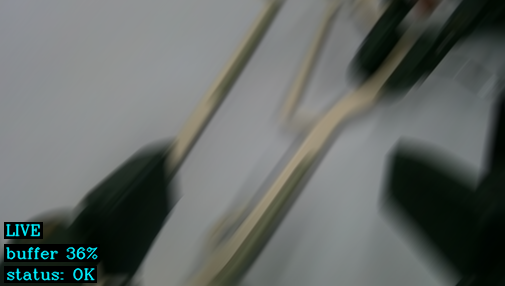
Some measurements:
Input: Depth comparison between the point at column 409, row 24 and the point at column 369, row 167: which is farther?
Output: The point at column 409, row 24.
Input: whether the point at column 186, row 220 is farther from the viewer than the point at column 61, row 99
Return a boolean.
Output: False
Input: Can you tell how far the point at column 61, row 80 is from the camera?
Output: 20.6 centimeters.
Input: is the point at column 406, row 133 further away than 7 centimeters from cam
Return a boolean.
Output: True
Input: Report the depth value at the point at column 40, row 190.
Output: 15.5 centimeters.
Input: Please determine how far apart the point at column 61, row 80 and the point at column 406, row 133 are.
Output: 26.2 centimeters.
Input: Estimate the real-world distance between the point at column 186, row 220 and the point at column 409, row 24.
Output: 24.5 centimeters.
